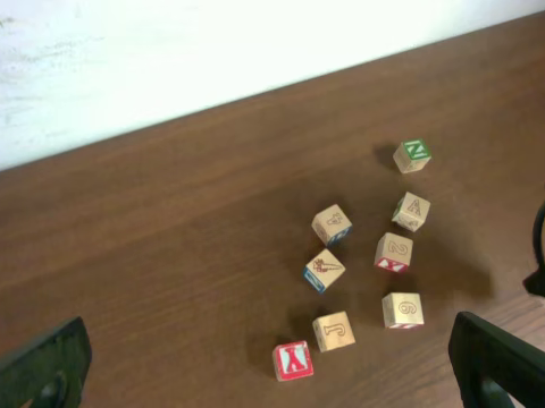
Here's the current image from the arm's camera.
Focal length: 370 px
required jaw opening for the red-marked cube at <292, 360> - 3.3 cm
